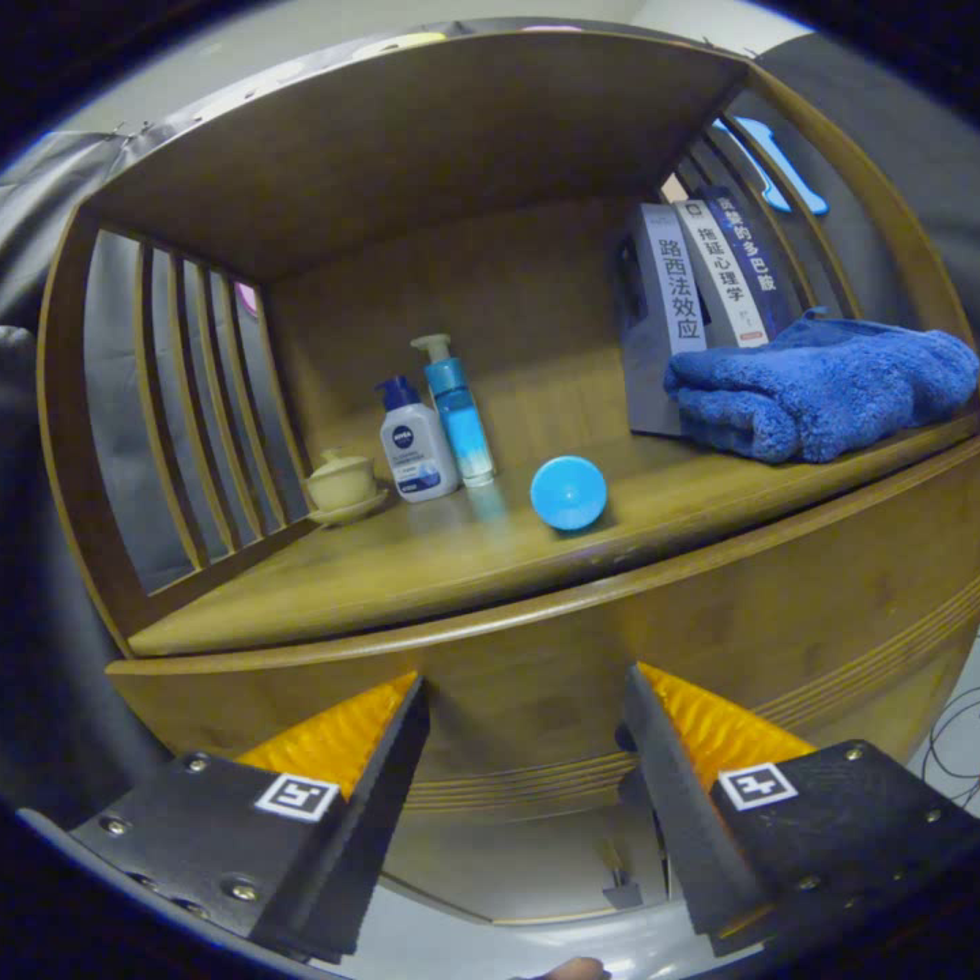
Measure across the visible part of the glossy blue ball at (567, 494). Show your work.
Real span ≈ 3.1 cm
Edge pixels: (534, 506), (605, 482)
Apparent span = √((605 − 534)² + (506 − 482)²) = 75 px
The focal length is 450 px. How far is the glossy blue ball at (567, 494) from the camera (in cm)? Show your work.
Distance = focal length × real span / apparent span = 450 × 3.1 / 75 = 18.6 cm
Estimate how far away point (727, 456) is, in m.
0.248
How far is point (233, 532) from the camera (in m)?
0.323
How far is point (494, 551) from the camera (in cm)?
18.9
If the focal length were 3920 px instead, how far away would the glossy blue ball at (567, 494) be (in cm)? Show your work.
Distance = focal length × real span / apparent span = 3920 × 3.1 / 75 = 162.0 cm
